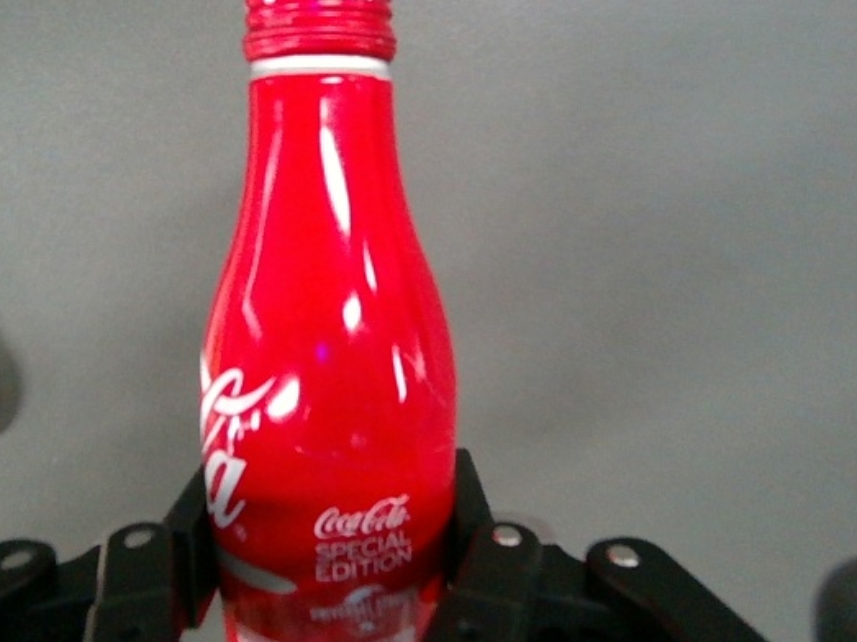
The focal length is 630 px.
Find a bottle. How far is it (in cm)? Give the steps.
Pixel: (328, 367)
Edge pixels: (215, 302), (439, 302)
Apparent size = 439 - 215 = 224 px
Actual size ≈ 4.1 cm
Depth = focal length * actual size / apparent size = 630 * 4.1 / 224 = 11.5 cm
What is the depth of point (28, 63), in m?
0.26
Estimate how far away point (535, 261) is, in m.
0.30
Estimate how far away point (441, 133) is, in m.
0.28
